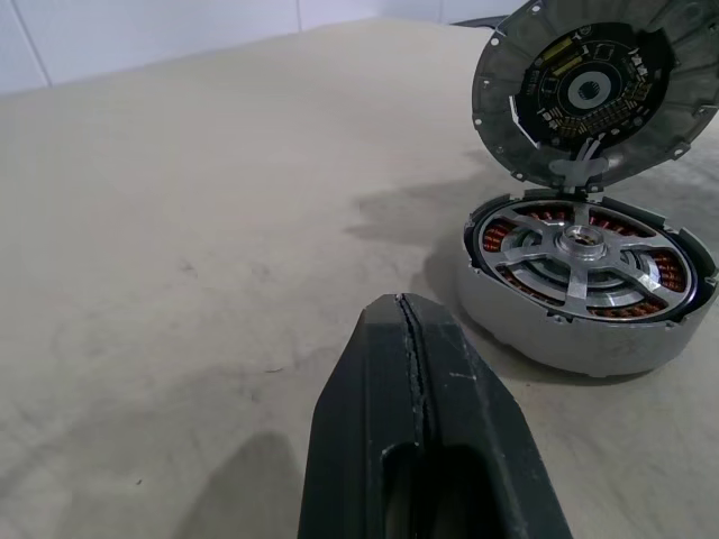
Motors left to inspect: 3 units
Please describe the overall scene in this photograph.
A round motor-like device sits opened on a pale, slightly marked surface, with its cover raised to reveal a circuit board and its base showing metal spokes and copper-coloured windings. A dark gripper extends into view from the bottom edge. A white wall or panel is visible in the background.
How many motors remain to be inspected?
3 units
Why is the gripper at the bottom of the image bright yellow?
It is not yellow; it is black.
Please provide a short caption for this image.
Opened motor beside a gripper
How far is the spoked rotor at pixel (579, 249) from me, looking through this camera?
approximately 16.5 centimeters
